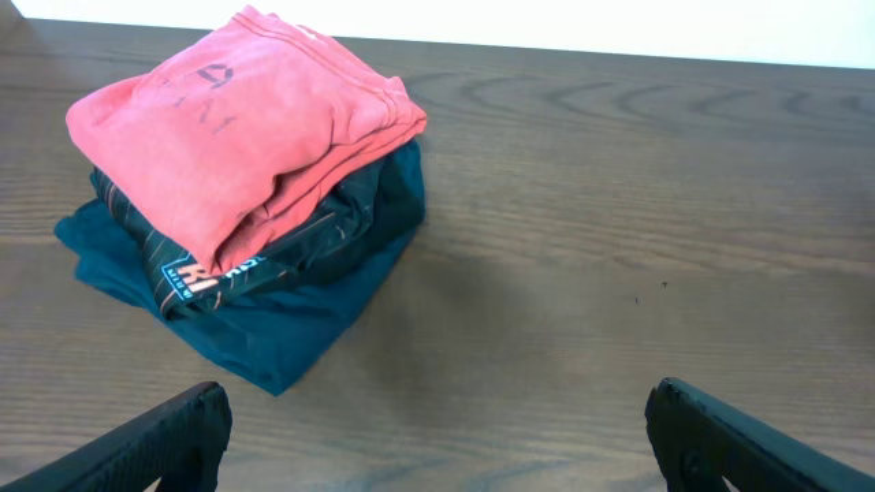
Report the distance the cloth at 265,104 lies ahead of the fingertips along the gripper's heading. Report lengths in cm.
around 26.7 centimeters
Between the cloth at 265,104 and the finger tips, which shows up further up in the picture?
the cloth at 265,104
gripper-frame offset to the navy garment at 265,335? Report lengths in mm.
132 millimeters to the left, then 135 millimeters down, then 200 millimeters forward
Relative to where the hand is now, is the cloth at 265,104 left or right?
left
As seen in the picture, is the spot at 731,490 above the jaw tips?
no
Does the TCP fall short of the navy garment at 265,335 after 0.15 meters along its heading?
yes
